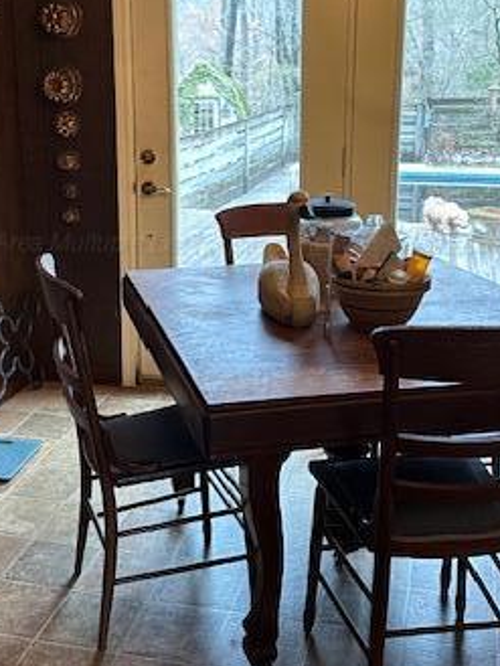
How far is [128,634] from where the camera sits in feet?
7.62

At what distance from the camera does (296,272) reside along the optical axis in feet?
7.14

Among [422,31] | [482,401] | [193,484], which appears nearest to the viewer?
[482,401]

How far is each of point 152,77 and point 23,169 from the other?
0.72m

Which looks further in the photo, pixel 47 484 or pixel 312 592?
pixel 47 484

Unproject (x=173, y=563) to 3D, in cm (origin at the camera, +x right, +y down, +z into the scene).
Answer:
(-23, 67, 264)

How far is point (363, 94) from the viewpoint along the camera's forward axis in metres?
3.41

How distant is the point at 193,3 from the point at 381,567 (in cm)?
246

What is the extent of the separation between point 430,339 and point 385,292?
50 centimetres

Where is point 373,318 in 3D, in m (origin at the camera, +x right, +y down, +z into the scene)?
(0.30, -0.04, 2.14)

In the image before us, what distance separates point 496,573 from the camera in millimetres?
2596

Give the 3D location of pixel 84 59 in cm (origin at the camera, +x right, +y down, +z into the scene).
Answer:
(-70, -115, 356)

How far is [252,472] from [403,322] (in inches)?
21.4

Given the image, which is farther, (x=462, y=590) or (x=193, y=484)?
(x=193, y=484)

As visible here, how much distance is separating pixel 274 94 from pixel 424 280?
1632 mm

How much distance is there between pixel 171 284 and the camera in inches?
102

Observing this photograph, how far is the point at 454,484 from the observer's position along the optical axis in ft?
6.32

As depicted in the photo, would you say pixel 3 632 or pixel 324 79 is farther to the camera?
pixel 324 79

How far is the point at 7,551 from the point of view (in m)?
2.69

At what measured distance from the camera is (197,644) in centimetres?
228

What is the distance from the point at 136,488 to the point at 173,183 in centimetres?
132

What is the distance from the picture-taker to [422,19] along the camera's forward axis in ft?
10.8

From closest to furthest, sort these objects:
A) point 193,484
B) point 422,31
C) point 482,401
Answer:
point 482,401
point 193,484
point 422,31
